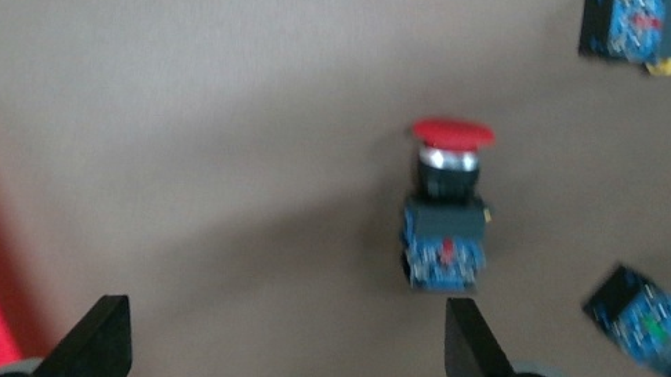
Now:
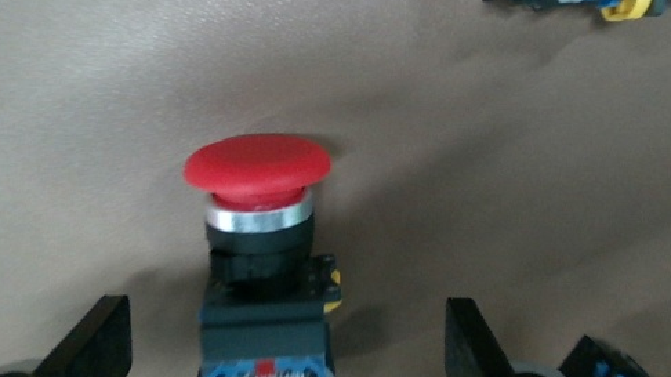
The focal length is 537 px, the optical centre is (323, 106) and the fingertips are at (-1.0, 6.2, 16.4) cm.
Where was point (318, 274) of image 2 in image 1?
[475, 201]
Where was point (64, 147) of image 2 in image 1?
[313, 113]
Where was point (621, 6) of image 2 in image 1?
[660, 66]
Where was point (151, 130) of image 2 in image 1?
[378, 107]
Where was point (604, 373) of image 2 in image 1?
[632, 283]
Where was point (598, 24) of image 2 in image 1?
[645, 75]
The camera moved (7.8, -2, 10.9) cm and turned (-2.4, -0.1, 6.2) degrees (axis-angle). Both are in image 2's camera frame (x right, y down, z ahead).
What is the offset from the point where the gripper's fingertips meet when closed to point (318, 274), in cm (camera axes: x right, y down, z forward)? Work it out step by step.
Same point in image 1: (475, 201)
Lens distortion: small
Corrected for the turn = (475, 201) rotated by (2.4, 0.1, -6.2) degrees = (483, 161)
Shift in x = 483 - 318 = 165 px
Pixels from centre = 483 - 323 = 160 px
Depth = (focal length × move right - pixels from centre × move ahead) / shift = (537 × 7.8 - 160 × 10.9) / 165 = (4188.6 - 1744) / 165 = 2444.6 / 165 = 14.8 cm
Right of the camera = (x - centre x) × depth / focal length = (318 - 323) × 14.8 / 537 = -0.1 cm
Down from the camera = (y - centre y) × depth / focal length = (274 - 106) × 14.8 / 537 = 4.6 cm
From the fingertips = (right, down, depth) - fingertips = (-0.1, 4.6, 14.8) - (-1.0, 6.2, 16.4) = (0.9, -1.6, -1.6) cm
Between the fingers? maybe
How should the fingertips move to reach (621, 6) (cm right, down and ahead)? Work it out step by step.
Same point in image 1: (660, 66)
Lens distortion: small, but there's too little parallax to triangulate reliably
Depth by eye ≈ 14.6 cm
Right of the camera = (x - centre x) × depth / focal length = (621 - 323) × 14.6 / 537 = 8.1 cm
Down from the camera = (y - centre y) × depth / focal length = (6 - 106) × 14.6 / 537 = -2.7 cm
From the fingertips = (right, down, depth) - fingertips = (8.1, -2.7, 14.6) - (-1.0, 6.2, 16.4) = (9.1, -8.9, -1.8) cm
Between the fingers? no
